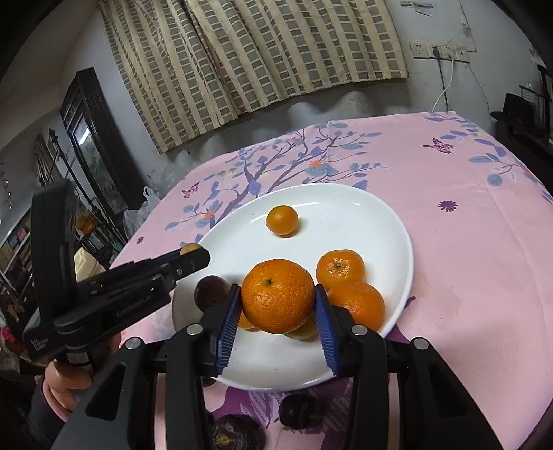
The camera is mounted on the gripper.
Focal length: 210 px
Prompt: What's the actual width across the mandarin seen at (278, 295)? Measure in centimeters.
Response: 4.0

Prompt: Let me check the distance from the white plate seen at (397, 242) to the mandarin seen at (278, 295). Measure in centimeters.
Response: 13.0

